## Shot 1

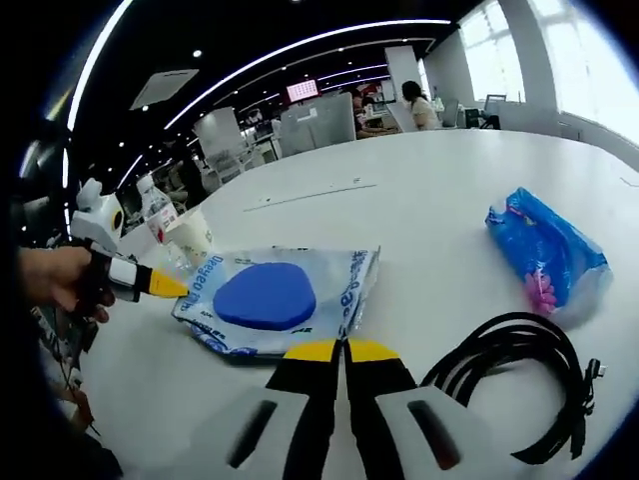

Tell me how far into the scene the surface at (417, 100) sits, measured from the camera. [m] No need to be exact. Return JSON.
{"estimate_m": 1.75}
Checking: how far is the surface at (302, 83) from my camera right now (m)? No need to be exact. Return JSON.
{"estimate_m": 2.49}
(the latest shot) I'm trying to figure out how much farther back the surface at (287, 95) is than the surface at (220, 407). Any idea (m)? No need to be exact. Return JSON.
{"estimate_m": 2.48}
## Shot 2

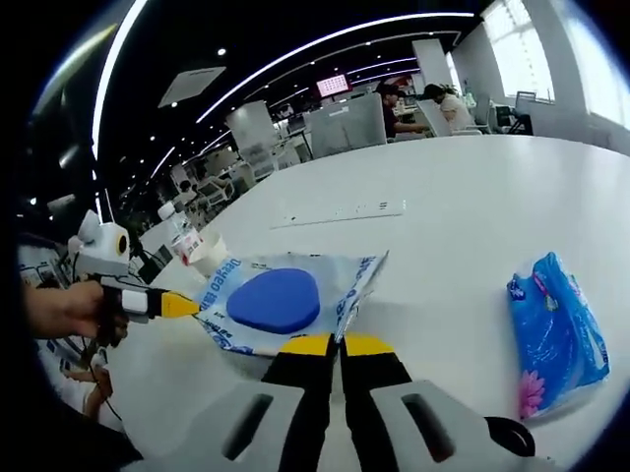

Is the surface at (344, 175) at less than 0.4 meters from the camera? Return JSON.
{"estimate": false}
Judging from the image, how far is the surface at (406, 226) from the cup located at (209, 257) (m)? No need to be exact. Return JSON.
{"estimate_m": 0.30}
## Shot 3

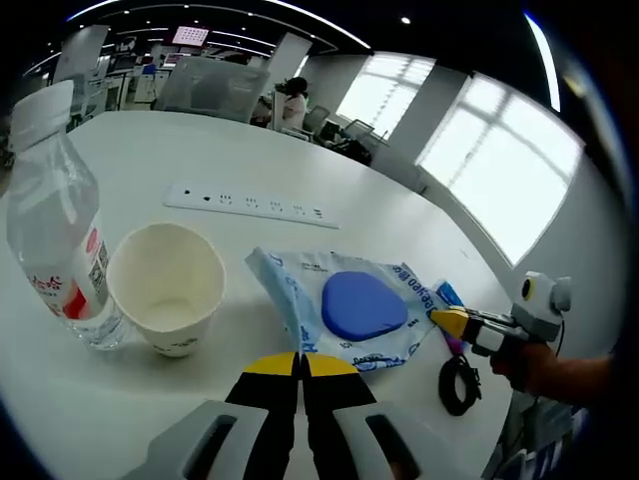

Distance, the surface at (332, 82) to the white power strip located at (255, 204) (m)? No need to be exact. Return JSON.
{"estimate_m": 4.96}
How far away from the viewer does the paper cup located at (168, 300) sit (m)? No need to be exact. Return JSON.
{"estimate_m": 0.15}
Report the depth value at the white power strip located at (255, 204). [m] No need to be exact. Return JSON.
{"estimate_m": 0.30}
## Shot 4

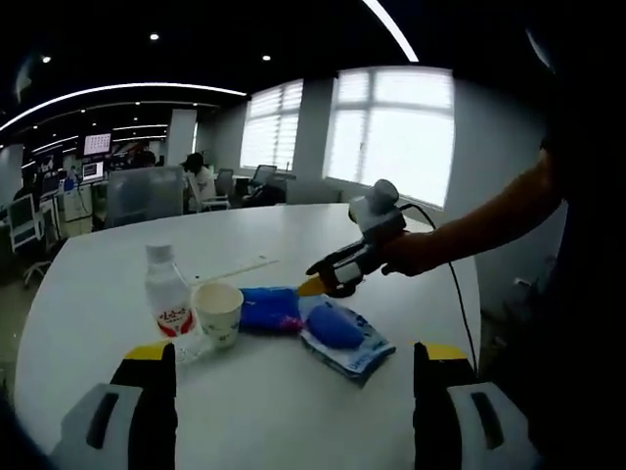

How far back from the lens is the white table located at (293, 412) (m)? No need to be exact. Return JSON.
{"estimate_m": 0.19}
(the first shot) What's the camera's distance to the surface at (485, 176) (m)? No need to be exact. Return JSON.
{"estimate_m": 0.30}
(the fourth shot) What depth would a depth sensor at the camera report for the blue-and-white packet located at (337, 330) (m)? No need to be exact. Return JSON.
{"estimate_m": 0.32}
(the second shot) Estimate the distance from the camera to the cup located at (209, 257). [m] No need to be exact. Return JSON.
{"estimate_m": 0.27}
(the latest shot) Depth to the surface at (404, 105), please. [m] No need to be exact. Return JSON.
{"estimate_m": 1.78}
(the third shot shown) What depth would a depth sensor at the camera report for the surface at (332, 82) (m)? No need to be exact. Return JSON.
{"estimate_m": 3.59}
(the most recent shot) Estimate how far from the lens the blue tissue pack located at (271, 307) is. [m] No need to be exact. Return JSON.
{"estimate_m": 0.34}
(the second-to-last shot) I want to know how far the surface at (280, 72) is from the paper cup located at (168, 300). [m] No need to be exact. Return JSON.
{"estimate_m": 5.45}
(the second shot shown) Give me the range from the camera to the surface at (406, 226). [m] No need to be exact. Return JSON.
{"estimate_m": 0.31}
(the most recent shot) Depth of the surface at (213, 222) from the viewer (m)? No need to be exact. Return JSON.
{"estimate_m": 0.77}
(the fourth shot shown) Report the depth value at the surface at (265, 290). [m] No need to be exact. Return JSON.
{"estimate_m": 0.37}
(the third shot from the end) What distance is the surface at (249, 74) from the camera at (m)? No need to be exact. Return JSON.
{"estimate_m": 3.18}
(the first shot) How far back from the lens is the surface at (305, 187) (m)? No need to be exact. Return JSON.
{"estimate_m": 0.46}
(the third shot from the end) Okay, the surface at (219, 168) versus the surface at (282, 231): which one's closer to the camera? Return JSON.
{"estimate": "surface at (282, 231)"}
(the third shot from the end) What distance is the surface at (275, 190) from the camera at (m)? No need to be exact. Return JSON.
{"estimate_m": 0.76}
